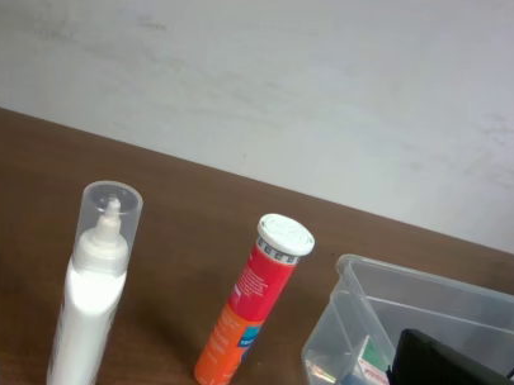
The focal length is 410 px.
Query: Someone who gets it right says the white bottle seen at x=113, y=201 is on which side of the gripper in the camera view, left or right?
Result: left
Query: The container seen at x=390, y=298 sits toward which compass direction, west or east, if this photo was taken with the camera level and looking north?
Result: east
